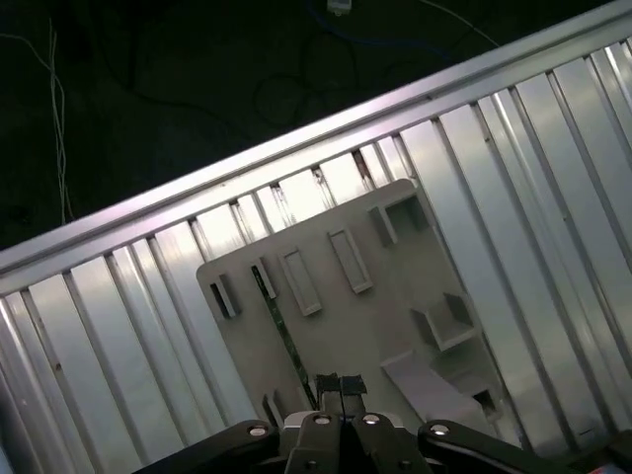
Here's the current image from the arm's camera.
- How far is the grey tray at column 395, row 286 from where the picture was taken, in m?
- around 0.344 m
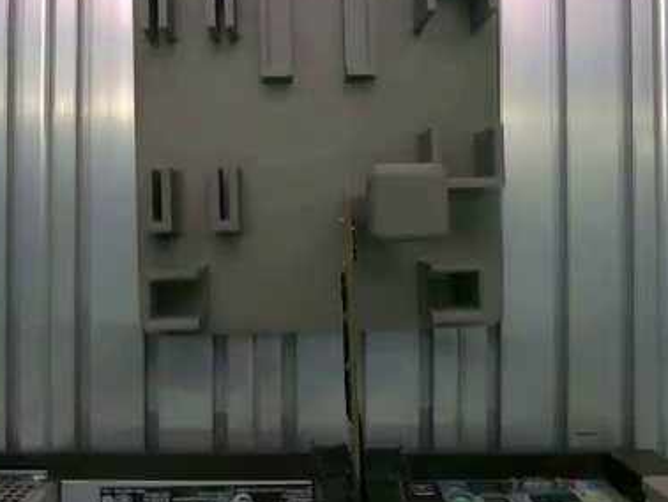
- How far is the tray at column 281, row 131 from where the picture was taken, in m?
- around 0.394 m
